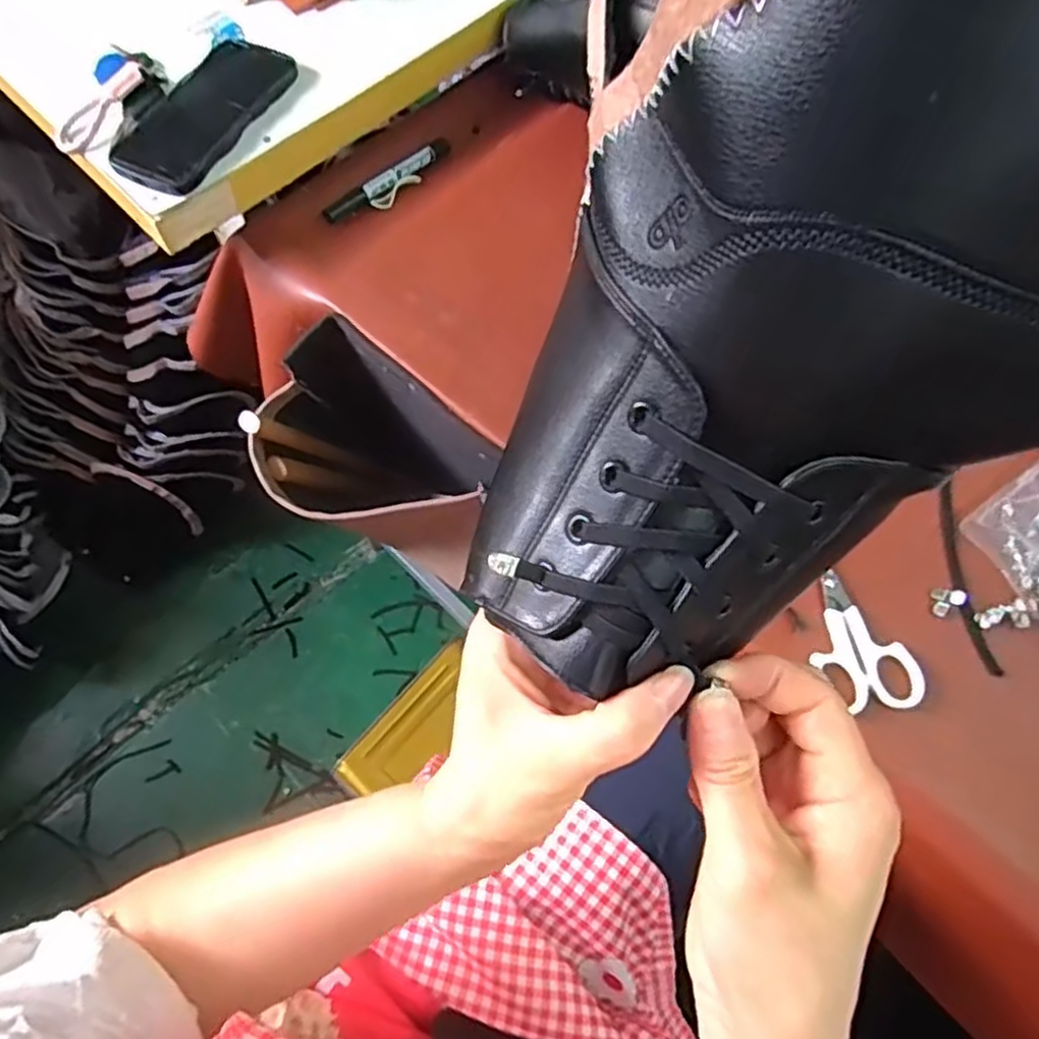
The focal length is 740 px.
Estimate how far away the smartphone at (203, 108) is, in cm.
60.3
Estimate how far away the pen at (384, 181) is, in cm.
65.9
